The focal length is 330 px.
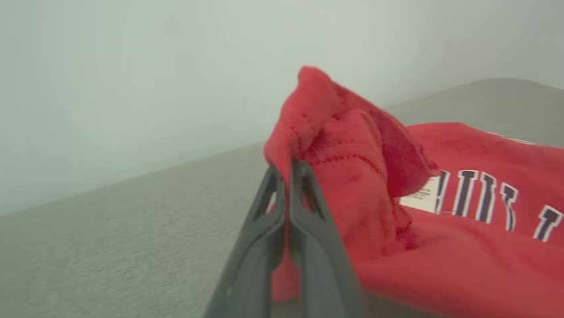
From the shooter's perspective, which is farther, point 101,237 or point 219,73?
point 219,73

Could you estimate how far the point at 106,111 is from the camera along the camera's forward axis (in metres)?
0.471

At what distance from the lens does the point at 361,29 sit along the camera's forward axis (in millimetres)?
582

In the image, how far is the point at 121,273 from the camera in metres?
0.234

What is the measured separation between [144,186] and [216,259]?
14.8cm

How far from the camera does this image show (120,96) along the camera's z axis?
1.540ft

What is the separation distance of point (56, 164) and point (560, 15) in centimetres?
112.6

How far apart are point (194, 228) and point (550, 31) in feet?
3.210

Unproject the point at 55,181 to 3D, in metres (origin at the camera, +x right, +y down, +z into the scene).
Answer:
(-0.343, 0.034, 0.481)

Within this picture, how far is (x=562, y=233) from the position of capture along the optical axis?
229 millimetres

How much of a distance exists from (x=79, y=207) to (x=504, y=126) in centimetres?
49.1

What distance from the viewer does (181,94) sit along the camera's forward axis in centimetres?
50.4

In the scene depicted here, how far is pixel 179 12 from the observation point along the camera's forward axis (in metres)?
0.455

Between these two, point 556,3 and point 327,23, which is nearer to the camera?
point 327,23

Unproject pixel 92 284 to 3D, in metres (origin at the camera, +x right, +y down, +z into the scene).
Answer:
(-0.135, 0.090, 0.226)

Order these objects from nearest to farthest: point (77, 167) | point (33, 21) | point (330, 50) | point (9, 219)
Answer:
point (9, 219), point (33, 21), point (77, 167), point (330, 50)

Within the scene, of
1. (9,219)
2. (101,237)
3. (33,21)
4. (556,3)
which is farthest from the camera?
(556,3)

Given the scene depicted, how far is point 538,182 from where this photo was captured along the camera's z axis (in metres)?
0.257

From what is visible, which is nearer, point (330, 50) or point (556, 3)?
point (330, 50)

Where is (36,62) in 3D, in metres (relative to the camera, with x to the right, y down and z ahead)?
(-0.319, -0.125, 0.411)

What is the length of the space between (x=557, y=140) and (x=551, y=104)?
146 millimetres

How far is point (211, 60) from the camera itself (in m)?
0.502
